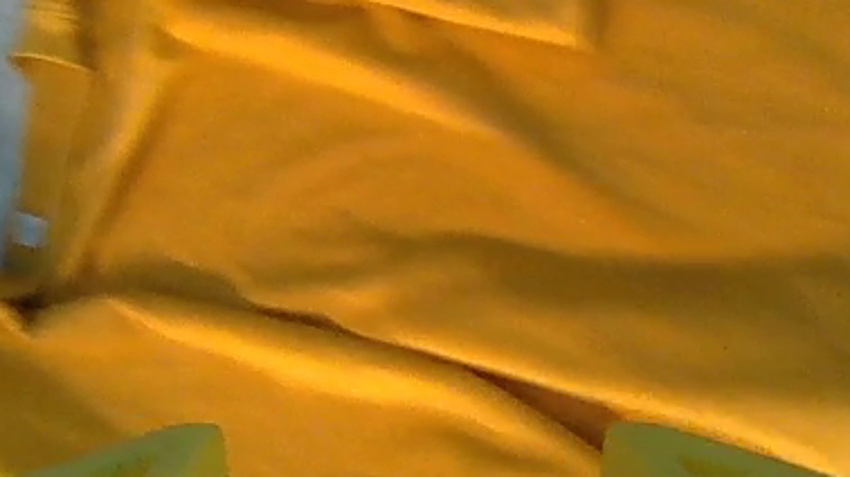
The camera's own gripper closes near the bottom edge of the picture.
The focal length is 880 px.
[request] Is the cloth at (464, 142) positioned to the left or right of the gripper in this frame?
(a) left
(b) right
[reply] (b) right
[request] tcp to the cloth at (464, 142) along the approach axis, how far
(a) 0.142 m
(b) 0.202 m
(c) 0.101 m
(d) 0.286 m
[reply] (b) 0.202 m
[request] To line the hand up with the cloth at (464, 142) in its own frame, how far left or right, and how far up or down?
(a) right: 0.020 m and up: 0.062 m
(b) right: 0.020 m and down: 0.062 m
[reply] (b) right: 0.020 m and down: 0.062 m
